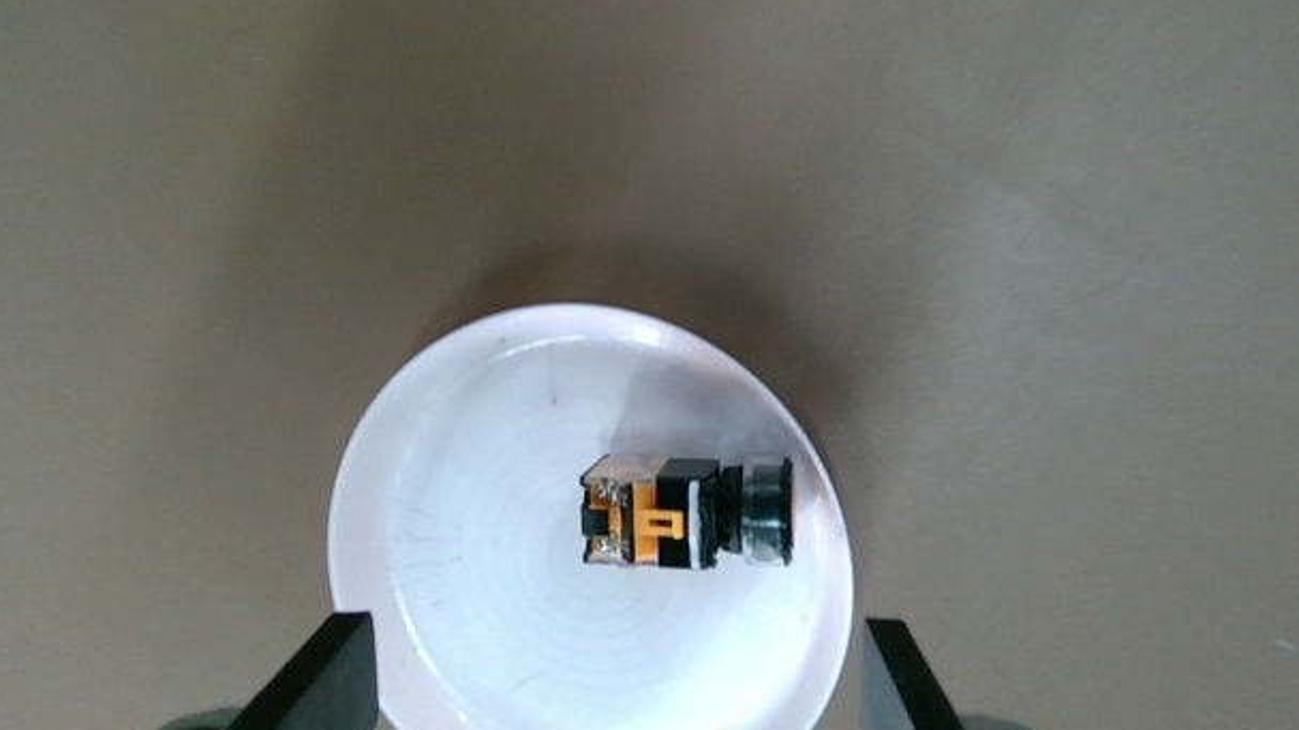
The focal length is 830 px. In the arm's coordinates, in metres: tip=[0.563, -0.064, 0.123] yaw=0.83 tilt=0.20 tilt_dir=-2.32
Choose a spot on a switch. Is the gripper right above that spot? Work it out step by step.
Switch: pixel (688, 519)
Where the gripper would land: (705, 493)
Error right in the picture ~ -0.005 m
Error up in the picture ~ -0.009 m
Picture right, in the arm's axes = (cos(yaw), sin(yaw)) = (cos(0.83), sin(0.83)) = (0.675, 0.738)
Picture up, in the arm's axes = (-sin(yaw), cos(yaw)) = (-0.738, 0.675)
Move = error right * picture right + error up * picture up = -0.005 * (0.675, 0.738) + (-0.009) * (-0.738, 0.675) = (0.003, -0.010) m
Goal = tip + move = (0.563, -0.064) + (0.003, -0.010) = (0.566, -0.074) m
Distance to move = sqrt(0.003**2 + (-0.010)**2) = 0.010 m
Lined up (within 0.02 m)? 0.010 < 0.02, so yes
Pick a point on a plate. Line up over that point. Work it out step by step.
Plate: pixel (484, 679)
Where the gripper would land: (705, 493)
Error right in the picture ~ -0.090 m
Error up in the picture ~ -0.085 m
Picture right, in the arm's axes = (cos(yaw), sin(yaw)) = (cos(0.83), sin(0.83)) = (0.675, 0.738)
Picture up, in the arm's axes = (-sin(yaw), cos(yaw)) = (-0.738, 0.675)
Move = error right * picture right + error up * picture up = -0.090 * (0.675, 0.738) + (-0.085) * (-0.738, 0.675) = (0.002, -0.124) m
Goal = tip + move = (0.563, -0.064) + (0.002, -0.124) = (0.565, -0.188) m
Distance to move = sqrt(0.002**2 + (-0.124)**2) = 0.124 m
Lined up before moving (within 0.02 m)? 0.124 >= 0.02, so no
